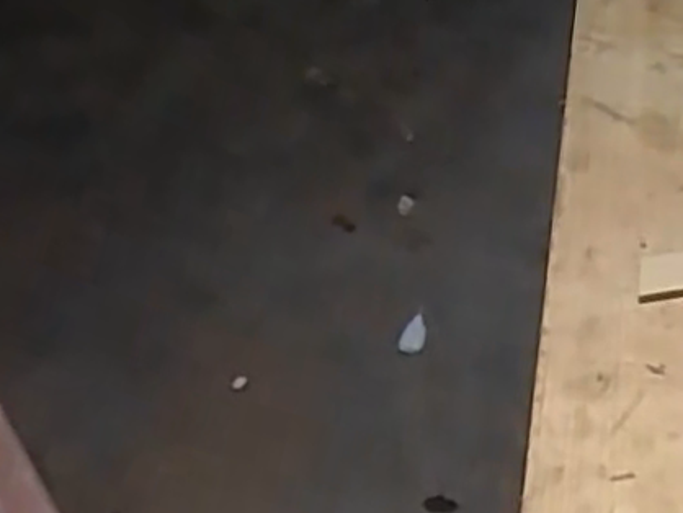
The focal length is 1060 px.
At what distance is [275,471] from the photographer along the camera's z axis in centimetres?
173.5

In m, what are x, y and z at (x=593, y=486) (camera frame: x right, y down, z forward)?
(0.141, 0.129, 0.585)

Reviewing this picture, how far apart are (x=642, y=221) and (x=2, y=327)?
5.042 feet

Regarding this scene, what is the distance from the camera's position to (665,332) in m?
0.657

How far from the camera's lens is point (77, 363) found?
6.479ft

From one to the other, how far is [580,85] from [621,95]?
0.036m

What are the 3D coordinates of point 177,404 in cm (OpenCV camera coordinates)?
(-26.5, 24.6, 186.8)

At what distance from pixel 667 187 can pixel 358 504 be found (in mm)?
1024

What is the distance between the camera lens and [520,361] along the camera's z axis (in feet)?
5.784

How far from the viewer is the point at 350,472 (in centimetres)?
172.1

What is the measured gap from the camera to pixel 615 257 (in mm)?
718

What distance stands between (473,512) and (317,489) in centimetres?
24.7

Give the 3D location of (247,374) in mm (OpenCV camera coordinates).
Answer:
(-153, 202, 1886)

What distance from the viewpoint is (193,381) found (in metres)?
1.901

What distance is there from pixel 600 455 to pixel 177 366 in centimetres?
140.5

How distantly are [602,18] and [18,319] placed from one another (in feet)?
4.625

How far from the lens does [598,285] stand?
698 mm

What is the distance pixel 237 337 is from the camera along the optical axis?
1.963m
